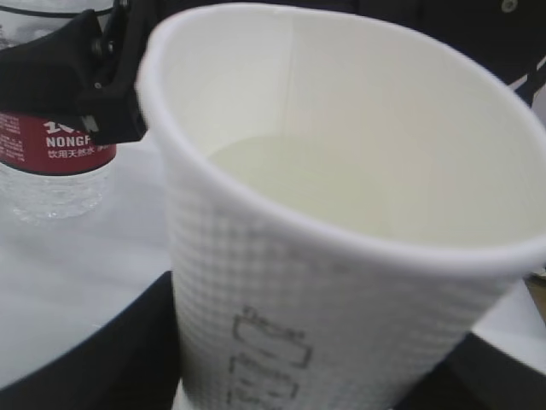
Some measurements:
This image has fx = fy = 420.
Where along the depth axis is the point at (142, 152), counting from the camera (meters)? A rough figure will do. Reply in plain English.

0.35 m from the camera.

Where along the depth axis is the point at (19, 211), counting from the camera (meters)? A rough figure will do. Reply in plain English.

0.27 m.

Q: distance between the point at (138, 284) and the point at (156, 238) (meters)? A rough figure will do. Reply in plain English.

0.04 m

